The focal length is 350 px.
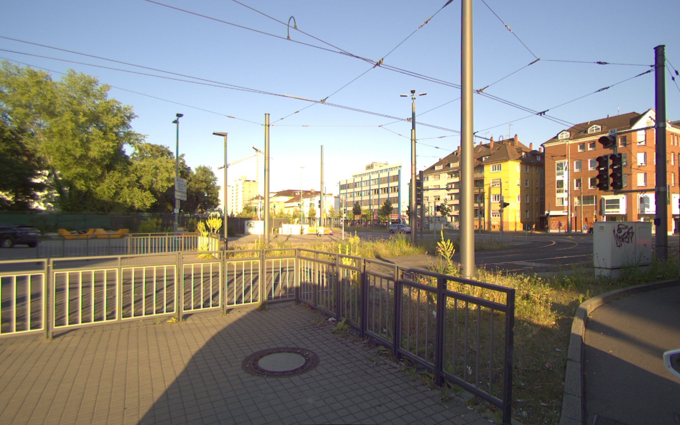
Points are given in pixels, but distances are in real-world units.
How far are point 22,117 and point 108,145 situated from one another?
9.08 metres

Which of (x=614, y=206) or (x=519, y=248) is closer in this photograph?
(x=519, y=248)

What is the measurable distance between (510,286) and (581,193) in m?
70.6

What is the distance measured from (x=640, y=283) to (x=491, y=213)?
75600mm

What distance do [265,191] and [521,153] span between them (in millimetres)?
77788

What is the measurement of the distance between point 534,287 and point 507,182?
7566cm

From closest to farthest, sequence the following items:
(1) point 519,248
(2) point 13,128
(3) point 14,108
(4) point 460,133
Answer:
1. (4) point 460,133
2. (1) point 519,248
3. (3) point 14,108
4. (2) point 13,128

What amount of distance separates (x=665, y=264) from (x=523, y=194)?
251ft

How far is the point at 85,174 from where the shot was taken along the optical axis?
4907cm

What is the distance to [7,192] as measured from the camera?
5131 cm

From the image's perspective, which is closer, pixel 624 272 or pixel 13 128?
pixel 624 272

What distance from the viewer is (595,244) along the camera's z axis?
8524mm

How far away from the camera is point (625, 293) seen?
7.29 metres

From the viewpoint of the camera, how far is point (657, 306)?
6365mm

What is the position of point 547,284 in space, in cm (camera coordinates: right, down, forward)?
(459, 151, 782)

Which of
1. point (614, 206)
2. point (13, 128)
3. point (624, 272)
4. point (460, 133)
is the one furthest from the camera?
point (614, 206)

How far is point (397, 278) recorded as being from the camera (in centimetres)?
888

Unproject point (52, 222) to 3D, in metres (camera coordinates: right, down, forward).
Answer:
(-31.06, 0.82, 37.39)

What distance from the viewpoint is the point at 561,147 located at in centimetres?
6623

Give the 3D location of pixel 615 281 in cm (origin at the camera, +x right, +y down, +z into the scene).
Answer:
(623, 146, 798)

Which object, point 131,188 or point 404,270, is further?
point 131,188

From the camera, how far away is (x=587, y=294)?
6766 millimetres

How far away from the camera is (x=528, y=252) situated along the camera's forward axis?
54.8ft
